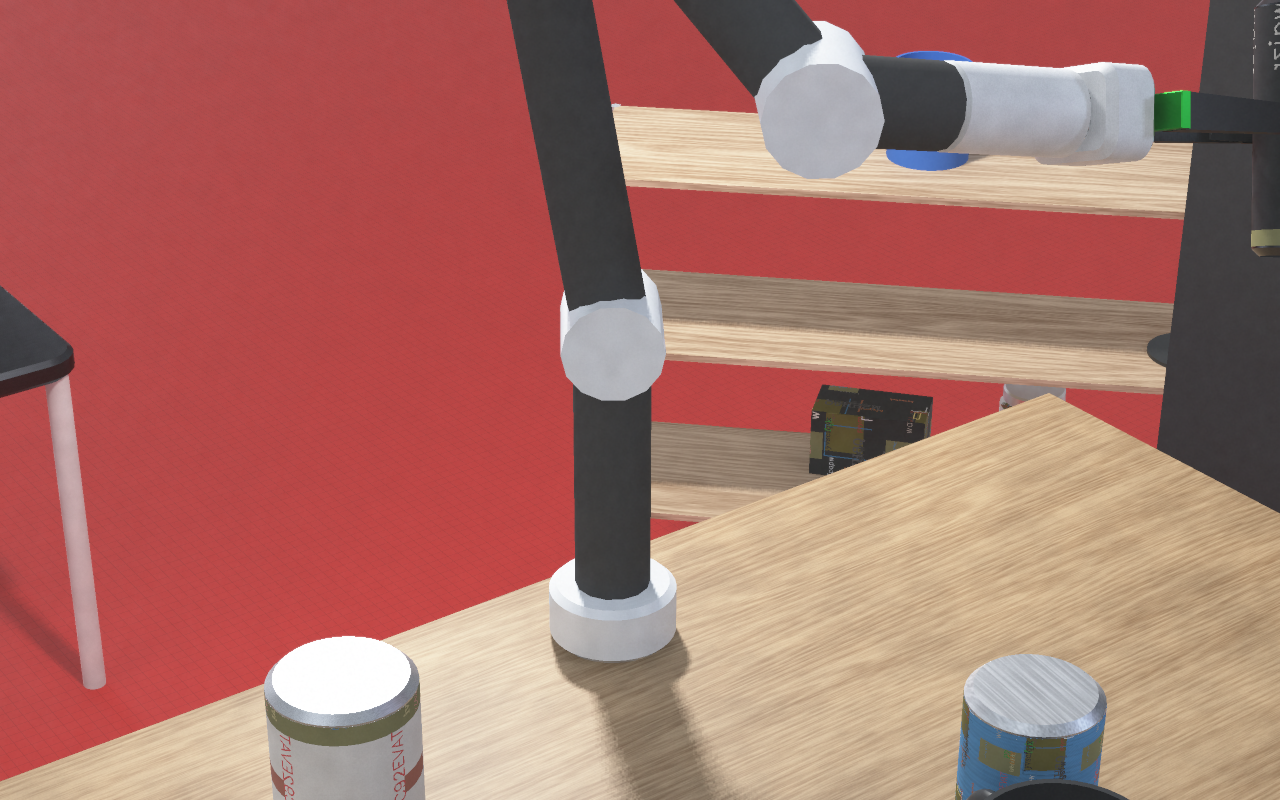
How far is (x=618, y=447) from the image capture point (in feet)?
4.180

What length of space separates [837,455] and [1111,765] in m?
1.350

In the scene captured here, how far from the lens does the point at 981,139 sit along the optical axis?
110.4cm

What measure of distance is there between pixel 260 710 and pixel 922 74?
0.508 metres

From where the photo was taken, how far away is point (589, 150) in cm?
119.5

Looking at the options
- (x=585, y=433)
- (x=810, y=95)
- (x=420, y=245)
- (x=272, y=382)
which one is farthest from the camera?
(x=420, y=245)

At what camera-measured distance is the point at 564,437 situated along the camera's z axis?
11.491 ft

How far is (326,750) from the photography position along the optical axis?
3.592 feet

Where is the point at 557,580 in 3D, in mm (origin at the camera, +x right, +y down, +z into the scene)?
(-47, 103, 1337)

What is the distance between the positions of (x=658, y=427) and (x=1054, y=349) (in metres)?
0.491

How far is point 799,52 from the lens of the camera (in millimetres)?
1055

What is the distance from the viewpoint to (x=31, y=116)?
4.704 metres

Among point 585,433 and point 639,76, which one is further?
point 639,76

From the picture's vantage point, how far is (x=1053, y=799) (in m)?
1.045

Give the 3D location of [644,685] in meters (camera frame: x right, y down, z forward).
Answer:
(0.003, 0.159, 1.305)

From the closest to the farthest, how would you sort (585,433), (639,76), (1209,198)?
(585,433) → (1209,198) → (639,76)

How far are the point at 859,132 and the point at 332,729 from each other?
0.367 metres

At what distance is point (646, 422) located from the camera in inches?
50.38

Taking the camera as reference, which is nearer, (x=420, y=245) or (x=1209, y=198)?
(x=1209, y=198)

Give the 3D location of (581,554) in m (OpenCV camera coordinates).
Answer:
(-0.033, 0.087, 1.316)

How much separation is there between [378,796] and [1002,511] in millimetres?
522

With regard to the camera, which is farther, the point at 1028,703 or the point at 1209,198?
the point at 1209,198

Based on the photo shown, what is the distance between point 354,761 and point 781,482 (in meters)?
1.516
